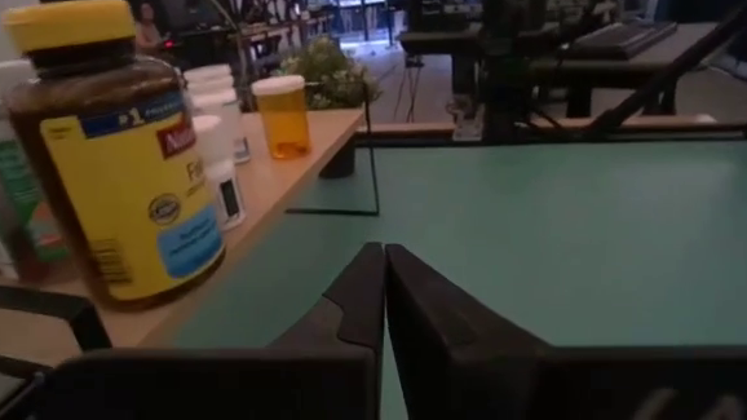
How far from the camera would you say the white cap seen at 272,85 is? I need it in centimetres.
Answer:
35.7 centimetres
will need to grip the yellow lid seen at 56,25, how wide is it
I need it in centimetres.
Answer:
1.6 centimetres
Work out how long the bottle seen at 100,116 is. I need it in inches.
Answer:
5.5 inches
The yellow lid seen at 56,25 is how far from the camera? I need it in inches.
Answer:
6.2 inches
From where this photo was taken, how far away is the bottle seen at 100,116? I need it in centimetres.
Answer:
16.4 centimetres
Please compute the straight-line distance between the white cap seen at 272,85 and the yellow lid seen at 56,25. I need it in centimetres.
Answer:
20.6 centimetres
